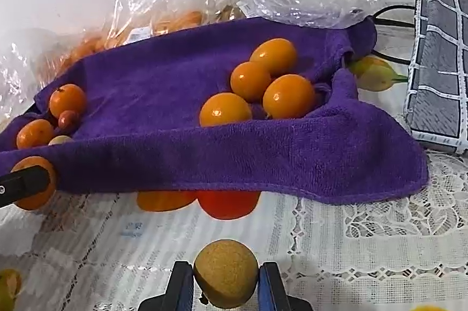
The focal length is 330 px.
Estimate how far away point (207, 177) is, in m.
0.194
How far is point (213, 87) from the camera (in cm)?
27.9
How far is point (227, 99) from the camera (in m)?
0.205
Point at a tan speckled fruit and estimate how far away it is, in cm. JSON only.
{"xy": [226, 273], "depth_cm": 11.0}
